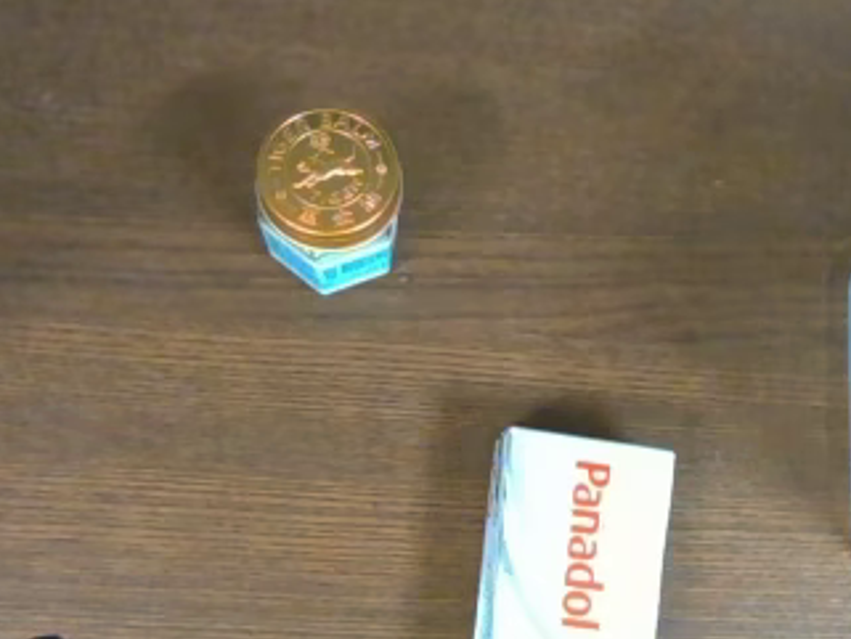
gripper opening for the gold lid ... 0.039 m
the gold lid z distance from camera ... 0.235 m
